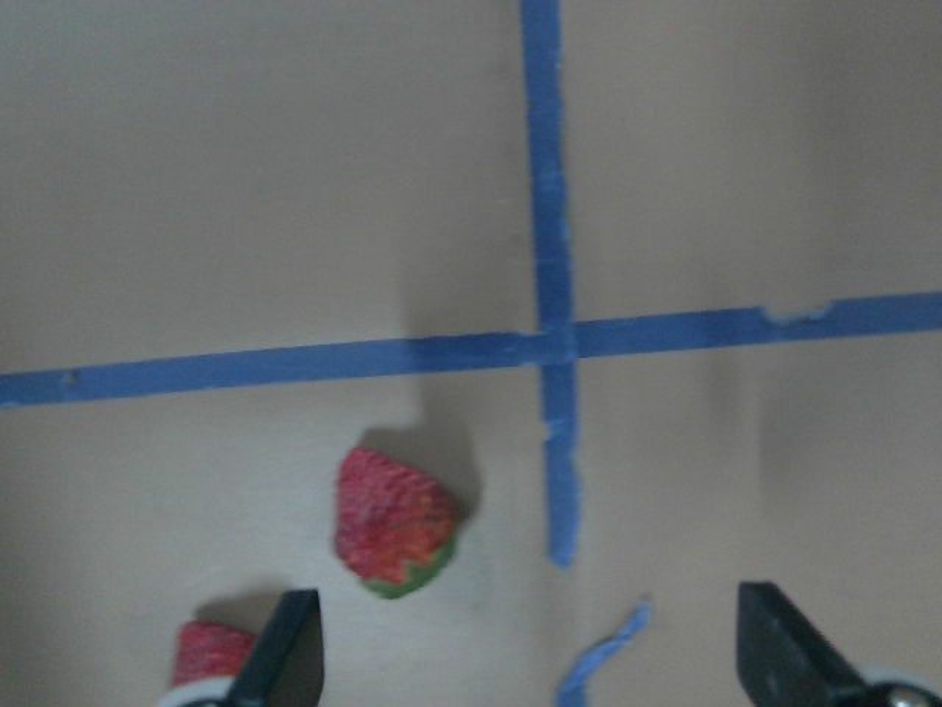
> Set the gripper width for the strawberry near column 398, row 516: how wide is it in cm? Number only.
3.2
> Depth reading at the strawberry near column 398, row 516 in cm? Number only.
18.0
